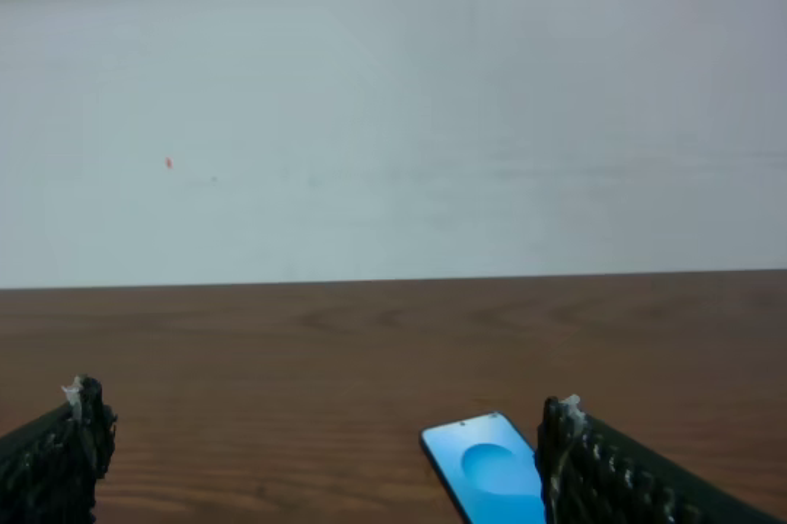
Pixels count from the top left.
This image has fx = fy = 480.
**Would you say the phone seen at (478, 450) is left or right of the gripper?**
right

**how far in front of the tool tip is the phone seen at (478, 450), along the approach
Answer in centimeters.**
18.5 cm

